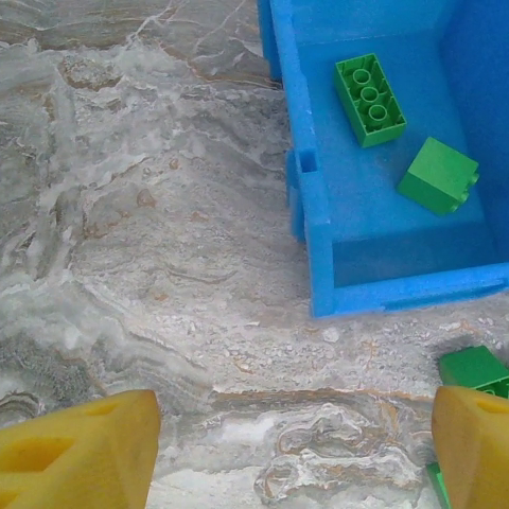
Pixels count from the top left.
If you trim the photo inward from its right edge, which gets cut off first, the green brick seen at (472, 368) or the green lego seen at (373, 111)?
The green brick.
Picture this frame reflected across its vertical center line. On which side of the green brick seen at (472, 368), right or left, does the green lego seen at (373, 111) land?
Right.
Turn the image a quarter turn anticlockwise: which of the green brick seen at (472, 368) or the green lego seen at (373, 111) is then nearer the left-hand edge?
The green lego.
